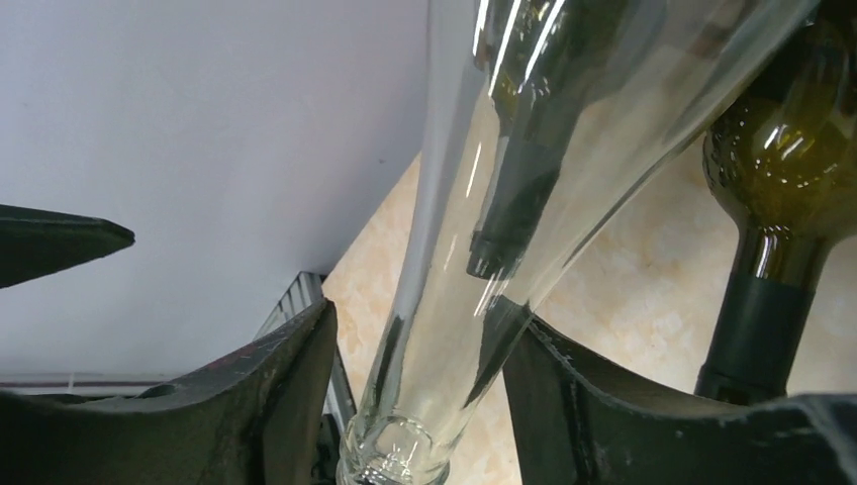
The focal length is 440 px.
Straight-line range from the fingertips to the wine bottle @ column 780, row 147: 15.0 cm.
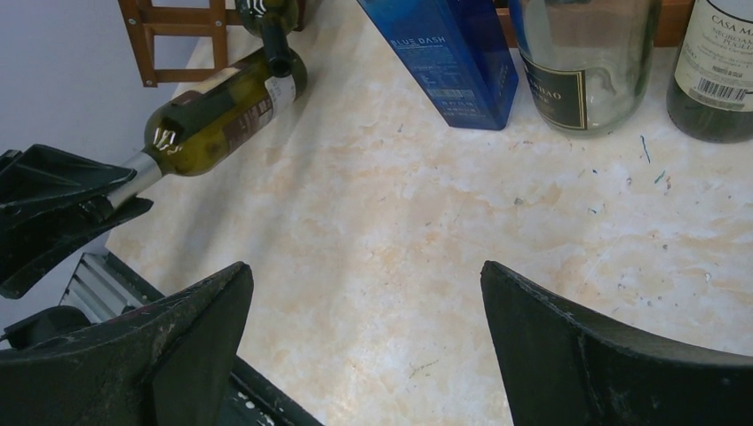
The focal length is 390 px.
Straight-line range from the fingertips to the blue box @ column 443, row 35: 17.7 cm.
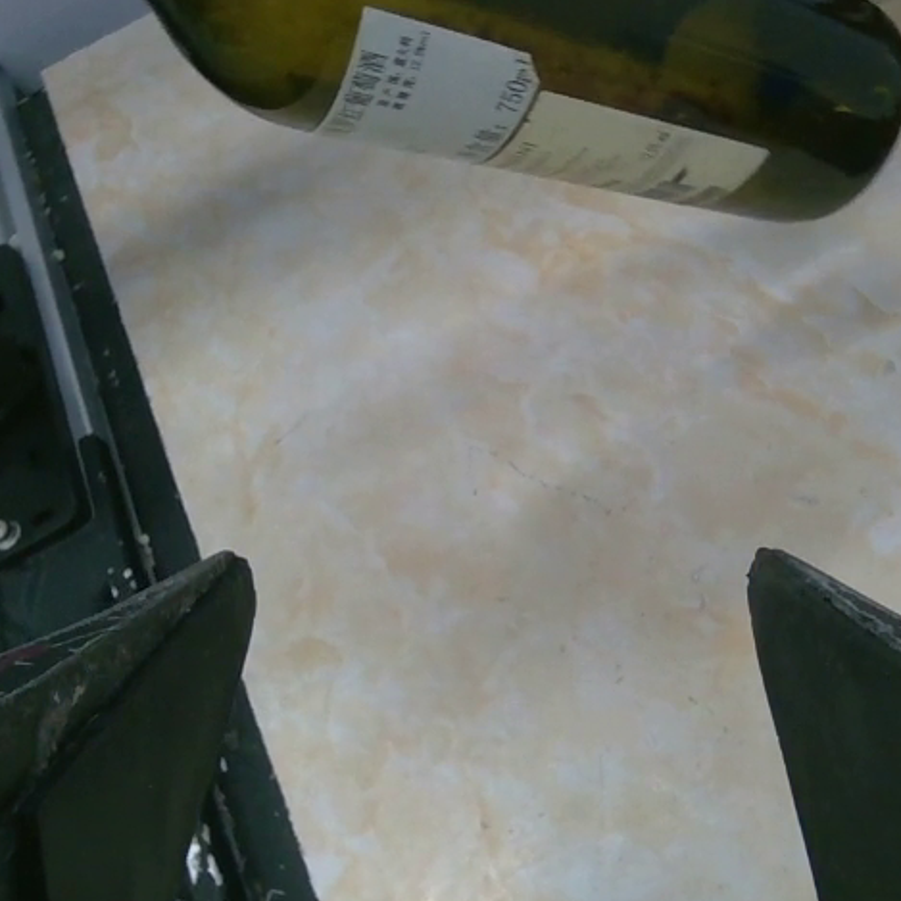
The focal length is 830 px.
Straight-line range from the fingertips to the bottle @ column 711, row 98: 14.2 cm.
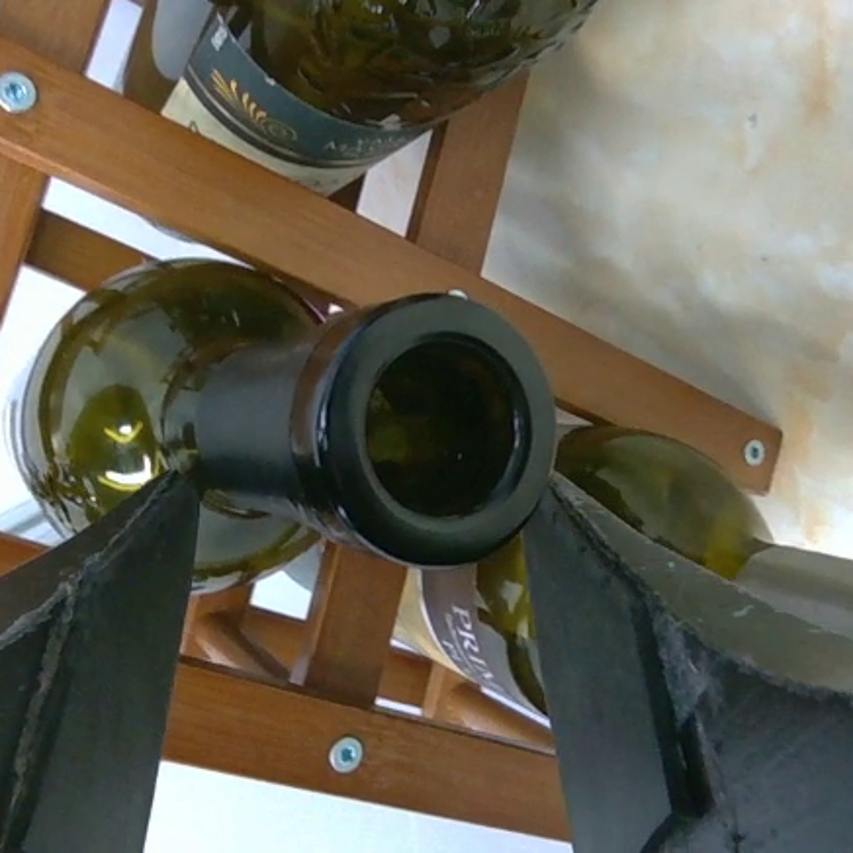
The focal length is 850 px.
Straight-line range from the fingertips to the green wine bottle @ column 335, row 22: 8.1 cm.
